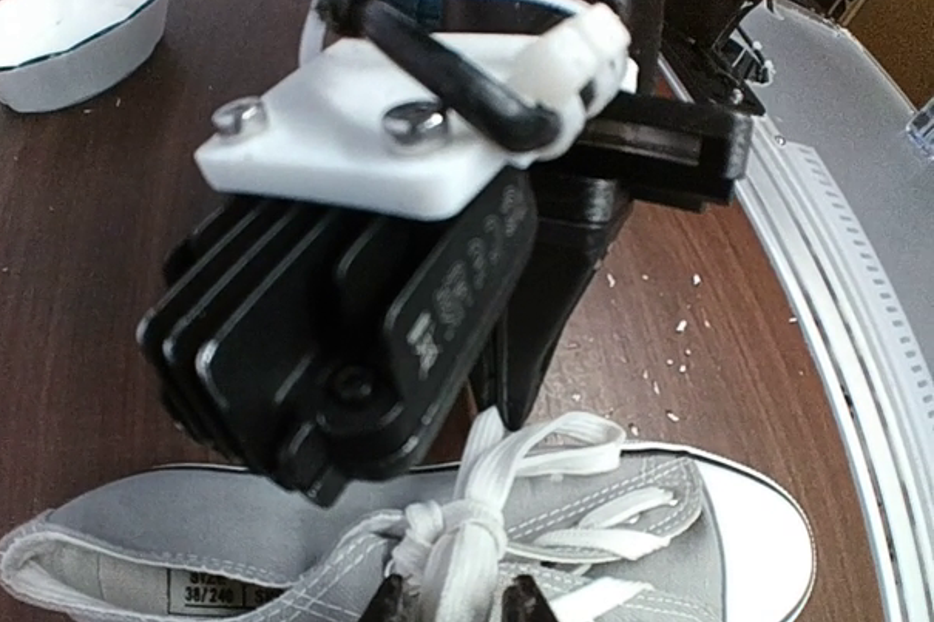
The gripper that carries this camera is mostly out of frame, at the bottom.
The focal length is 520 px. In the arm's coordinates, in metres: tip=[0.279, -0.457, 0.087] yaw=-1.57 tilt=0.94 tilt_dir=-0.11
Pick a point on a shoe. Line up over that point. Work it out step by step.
Shoe: pixel (667, 553)
Spot straight below the gripper: (458, 598)
Gap right in the picture ≈ 0.067 m
Gap up in the picture ≈ 0.009 m
Picture right, in the arm's axes = (cos(yaw), sin(yaw)) = (cos(-1.57), sin(-1.57)) = (0.001, -1.000)
Picture up, in the arm's axes = (-sin(yaw), cos(yaw)) = (1.000, 0.001)
Move = gap right * picture right + gap up * picture up = 0.067 * (0.001, -1.000) + 0.009 * (1.000, 0.001) = (0.009, -0.067) m
Goal = tip + move = (0.279, -0.457) + (0.009, -0.067) = (0.288, -0.524) m
Length of the move = sqrt(0.009^2 + (-0.067)^2) = 0.068 m
Already lined up (within 0.02 m)? 0.068 >= 0.02, so no
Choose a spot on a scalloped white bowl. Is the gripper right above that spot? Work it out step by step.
Scalloped white bowl: pixel (57, 42)
Spot straight below the gripper: (458, 598)
Gap right in the picture ≈ -0.267 m
Gap up in the picture ≈ 0.288 m
Picture right, in the arm's axes = (cos(yaw), sin(yaw)) = (cos(-1.57), sin(-1.57)) = (0.001, -1.000)
Picture up, in the arm's axes = (-sin(yaw), cos(yaw)) = (1.000, 0.001)
Move = gap right * picture right + gap up * picture up = -0.267 * (0.001, -1.000) + 0.288 * (1.000, 0.001) = (0.288, 0.267) m
Goal = tip + move = (0.279, -0.457) + (0.288, 0.267) = (0.567, -0.190) m
Length of the move = sqrt(0.288^2 + 0.267^2) = 0.393 m
Lined up (within 0.02 m)? 0.393 >= 0.02, so no
